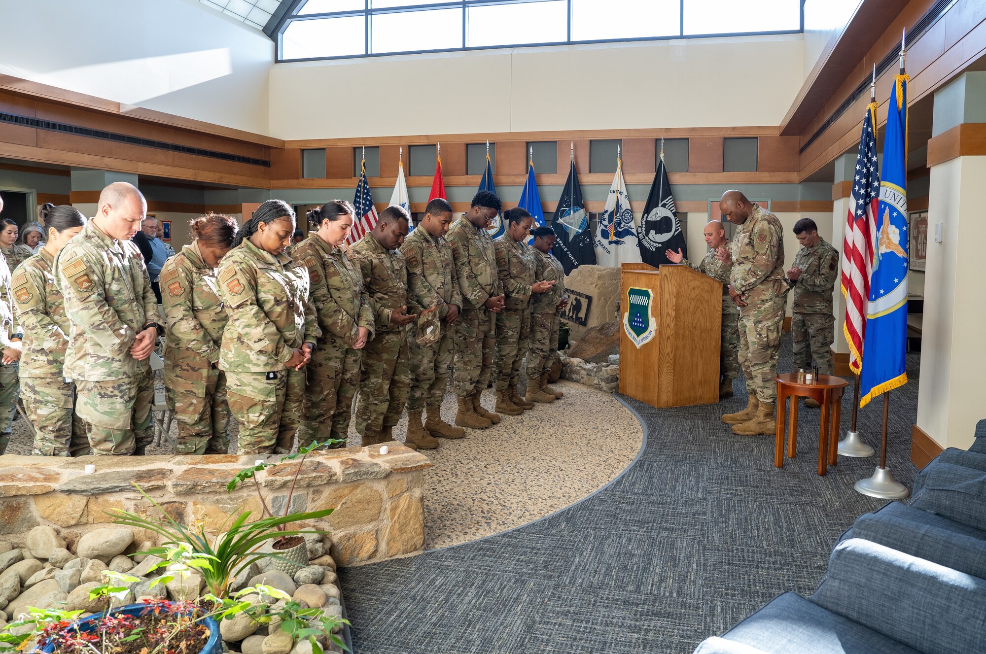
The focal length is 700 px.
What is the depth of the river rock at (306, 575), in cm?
255.5
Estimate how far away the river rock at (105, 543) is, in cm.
256.6
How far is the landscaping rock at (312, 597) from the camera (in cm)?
239.3
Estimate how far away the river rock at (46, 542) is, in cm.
258.8
